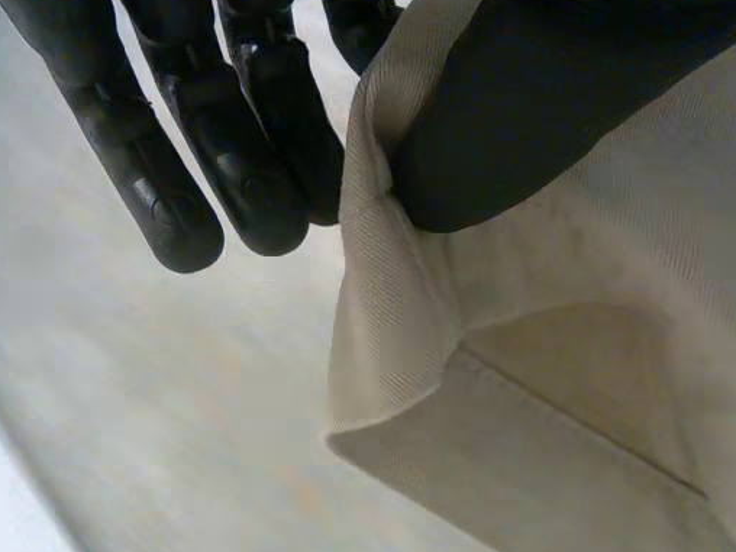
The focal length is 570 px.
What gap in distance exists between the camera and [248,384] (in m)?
0.591

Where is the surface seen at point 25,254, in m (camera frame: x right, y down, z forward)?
(-0.442, -0.028, 0.705)

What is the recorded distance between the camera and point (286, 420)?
1.884 ft

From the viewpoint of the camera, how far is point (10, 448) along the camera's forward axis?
656mm

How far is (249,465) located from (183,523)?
102 millimetres

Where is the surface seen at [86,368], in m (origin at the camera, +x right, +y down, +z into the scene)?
(-0.333, 0.110, 0.653)

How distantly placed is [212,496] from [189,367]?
0.136 metres

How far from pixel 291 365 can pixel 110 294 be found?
0.814ft

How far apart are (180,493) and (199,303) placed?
0.663 ft

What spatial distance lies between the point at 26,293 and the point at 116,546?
12.92 inches

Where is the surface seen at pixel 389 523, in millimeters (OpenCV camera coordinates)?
(19, 229, 532)

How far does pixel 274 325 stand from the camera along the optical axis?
59.8 centimetres

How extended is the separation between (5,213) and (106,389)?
0.962 ft

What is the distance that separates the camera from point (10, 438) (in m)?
0.659

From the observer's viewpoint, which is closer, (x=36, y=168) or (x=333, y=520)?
(x=333, y=520)

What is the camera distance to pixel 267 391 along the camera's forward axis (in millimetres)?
585

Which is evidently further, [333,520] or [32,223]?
[32,223]

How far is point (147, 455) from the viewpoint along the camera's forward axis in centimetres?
61.3

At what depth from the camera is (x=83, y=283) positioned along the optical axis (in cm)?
67.3

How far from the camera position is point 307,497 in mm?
552

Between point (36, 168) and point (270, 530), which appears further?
point (36, 168)
